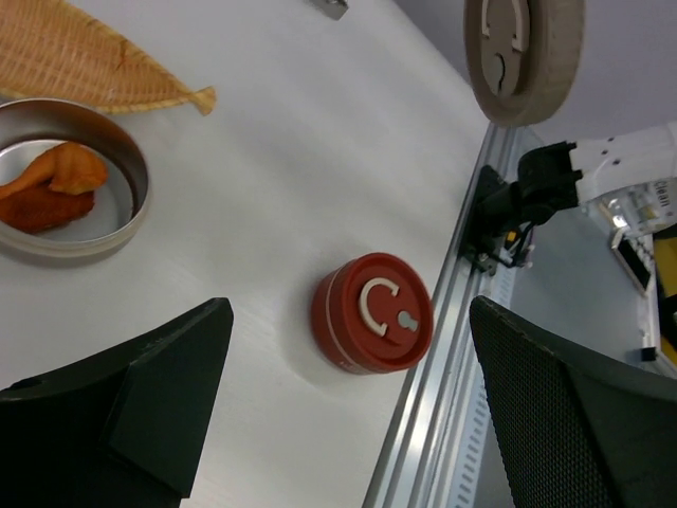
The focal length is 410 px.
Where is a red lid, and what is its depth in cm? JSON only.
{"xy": [384, 301], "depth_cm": 39.4}
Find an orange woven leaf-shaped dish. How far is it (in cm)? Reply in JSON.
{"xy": [59, 53], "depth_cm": 34.4}
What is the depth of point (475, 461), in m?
0.469
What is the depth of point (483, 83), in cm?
29.0
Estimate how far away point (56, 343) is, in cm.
28.7
